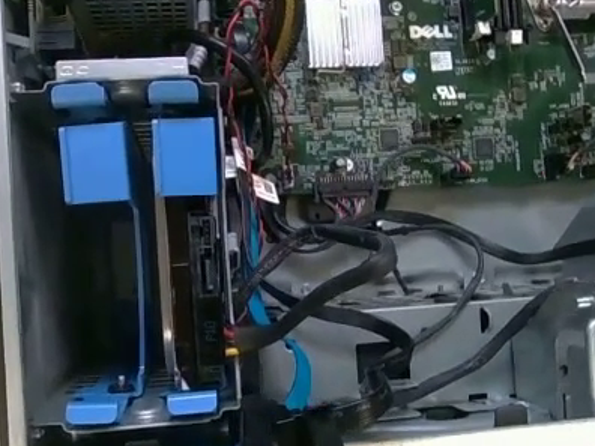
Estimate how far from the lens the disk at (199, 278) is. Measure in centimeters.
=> 20.1
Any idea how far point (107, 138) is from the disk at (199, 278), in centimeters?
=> 5.6
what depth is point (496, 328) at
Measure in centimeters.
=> 27.6
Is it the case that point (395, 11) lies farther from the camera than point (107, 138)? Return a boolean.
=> True
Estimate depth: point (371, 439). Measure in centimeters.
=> 19.1
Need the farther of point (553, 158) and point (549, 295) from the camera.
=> point (553, 158)
